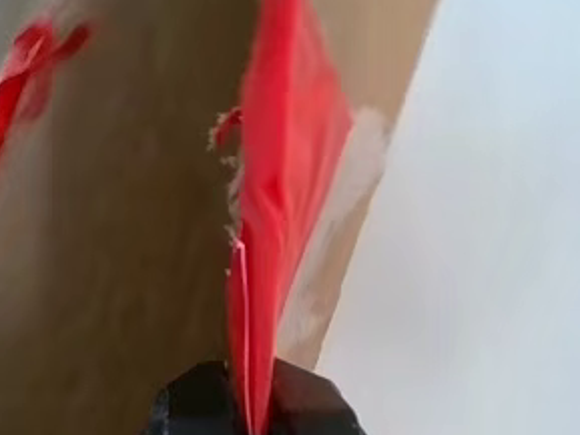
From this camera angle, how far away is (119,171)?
0.123 m

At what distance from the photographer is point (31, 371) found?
0.352 feet

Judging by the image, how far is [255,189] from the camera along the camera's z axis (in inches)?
2.94

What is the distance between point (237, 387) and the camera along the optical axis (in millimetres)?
72

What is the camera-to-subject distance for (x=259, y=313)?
0.073 meters

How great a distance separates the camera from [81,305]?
0.110m

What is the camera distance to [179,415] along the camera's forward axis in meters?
0.071

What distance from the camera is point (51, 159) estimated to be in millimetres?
128
